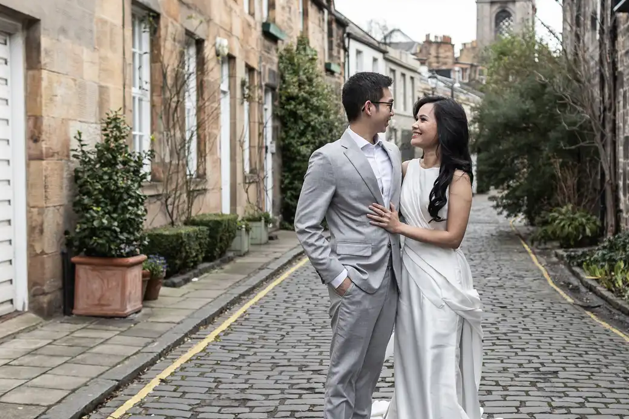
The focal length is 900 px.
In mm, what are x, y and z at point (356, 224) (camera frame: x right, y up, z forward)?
(201, -70, 4277)

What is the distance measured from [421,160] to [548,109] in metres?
13.3

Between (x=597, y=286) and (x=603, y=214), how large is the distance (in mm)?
5729

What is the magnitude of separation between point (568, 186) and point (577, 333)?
912cm

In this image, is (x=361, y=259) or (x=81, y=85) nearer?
(x=361, y=259)

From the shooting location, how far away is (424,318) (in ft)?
14.3

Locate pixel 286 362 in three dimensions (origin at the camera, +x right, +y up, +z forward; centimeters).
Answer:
(-21, -120, 709)

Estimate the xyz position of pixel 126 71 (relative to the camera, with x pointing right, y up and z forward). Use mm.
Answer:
(-2160, 1600, 10728)

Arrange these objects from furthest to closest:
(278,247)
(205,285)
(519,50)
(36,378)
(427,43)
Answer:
(427,43)
(519,50)
(278,247)
(205,285)
(36,378)

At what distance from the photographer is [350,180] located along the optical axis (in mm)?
4247

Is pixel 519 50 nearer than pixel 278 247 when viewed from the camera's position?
No

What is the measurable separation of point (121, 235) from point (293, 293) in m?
2.71

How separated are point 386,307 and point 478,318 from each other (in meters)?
0.49

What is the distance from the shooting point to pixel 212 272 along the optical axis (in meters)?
12.3

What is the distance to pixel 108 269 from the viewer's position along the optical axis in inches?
343

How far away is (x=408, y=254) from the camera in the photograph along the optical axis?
4462mm

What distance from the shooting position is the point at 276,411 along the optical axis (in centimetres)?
569

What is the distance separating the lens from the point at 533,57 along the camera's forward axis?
20800 mm

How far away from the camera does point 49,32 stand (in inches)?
338

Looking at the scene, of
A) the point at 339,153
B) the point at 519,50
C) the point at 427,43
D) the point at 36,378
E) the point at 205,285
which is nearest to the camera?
the point at 339,153

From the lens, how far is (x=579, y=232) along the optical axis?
51.3 feet

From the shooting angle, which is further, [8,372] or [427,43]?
[427,43]

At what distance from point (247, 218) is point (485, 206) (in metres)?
18.0
